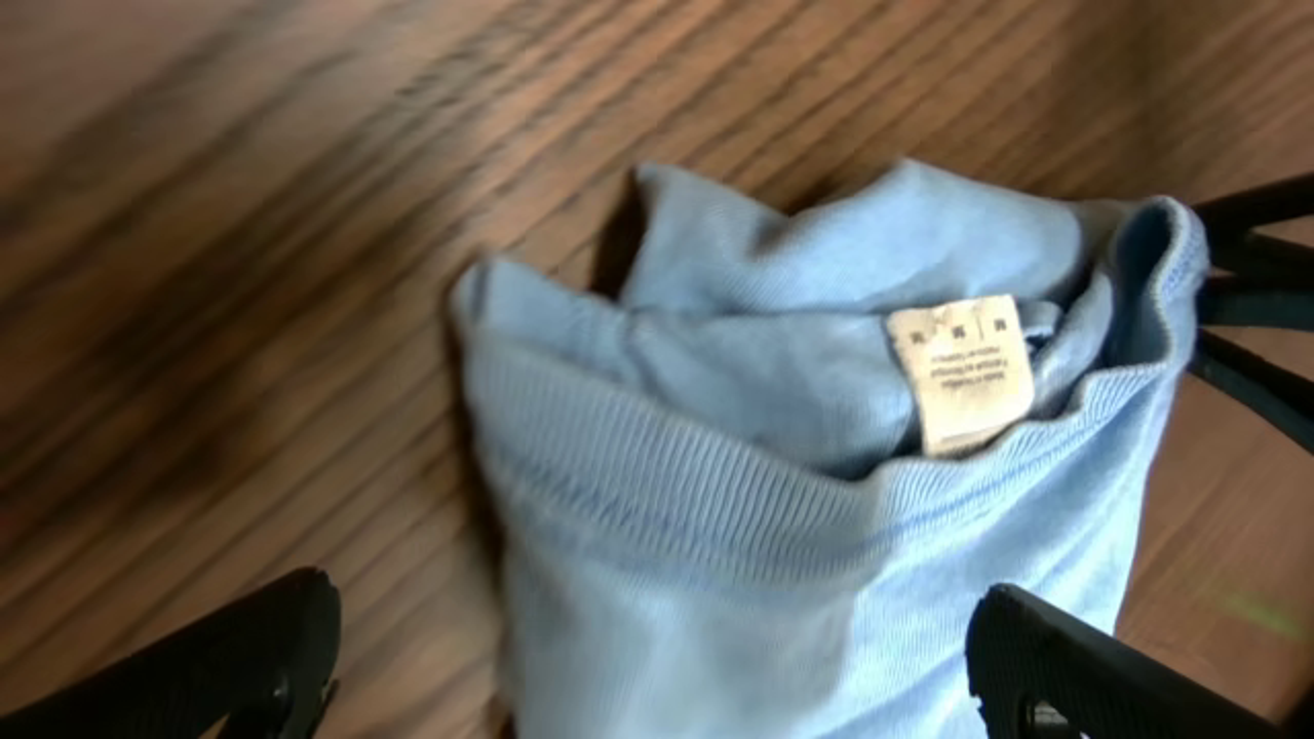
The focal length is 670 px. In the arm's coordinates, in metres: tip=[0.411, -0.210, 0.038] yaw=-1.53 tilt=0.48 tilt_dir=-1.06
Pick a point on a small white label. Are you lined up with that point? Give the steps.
Small white label: pixel (959, 345)
Where the gripper would land: (602, 542)
Offset right in the image ≈ 0.068 m
Offset up in the image ≈ 0.031 m
Image right, in the arm's axes = (cos(yaw), sin(yaw)) = (cos(-1.53), sin(-1.53)) = (0.041, -0.999)
Image up, in the arm's axes = (-sin(yaw), cos(yaw)) = (0.999, 0.041)
Move = offset right · image right + offset up · image up = 0.068 · (0.041, -0.999) + 0.031 · (0.999, 0.041) = (0.034, -0.067) m
Target = tip + move = (0.411, -0.210) + (0.034, -0.067) = (0.445, -0.277) m
Length of the move = √(0.034² + (-0.067)²) = 0.075 m
Lined up (within 0.02 m)? 0.075 ≥ 0.02, so no
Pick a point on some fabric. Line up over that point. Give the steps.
Fabric: pixel (754, 557)
Where the gripper would land: (602, 542)
Offset right in the image ≈ 0.025 m
Offset up in the image ≈ -0.003 m
Image right, in the arm's axes = (cos(yaw), sin(yaw)) = (cos(-1.53), sin(-1.53)) = (0.041, -0.999)
Image up, in the arm's axes = (-sin(yaw), cos(yaw)) = (0.999, 0.041)
Move = offset right · image right + offset up · image up = 0.025 · (0.041, -0.999) + (-0.003) · (0.999, 0.041) = (-0.002, -0.025) m
Target = tip + move = (0.411, -0.210) + (-0.002, -0.025) = (0.409, -0.235) m
Length of the move = √((-0.002)² + (-0.025)²) = 0.025 m
Lined up to begin with (within 0.02 m)? 0.025 ≥ 0.02, so no
